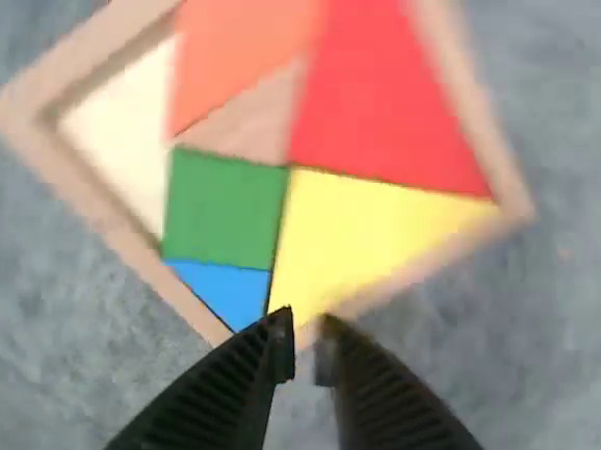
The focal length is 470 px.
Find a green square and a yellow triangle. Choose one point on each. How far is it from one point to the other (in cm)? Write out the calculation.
Green square: pixel (226, 203), depth: about 14.7 cm
Yellow triangle: pixel (366, 239), depth: about 16.0 cm
Difference across the image: about 4.6 cm
Depth difference = 16.0 - 14.7 = 1.3 cm
Straight-line distance = sqrt(difference across the image^2 + depth difference^2) = sqrt(4.6^2 + 1.3^2) = 4.8 cm
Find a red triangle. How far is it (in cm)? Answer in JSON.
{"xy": [387, 115], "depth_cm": 14.1}
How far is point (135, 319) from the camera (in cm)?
17.4
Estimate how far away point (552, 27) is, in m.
0.145
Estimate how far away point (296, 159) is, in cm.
14.4
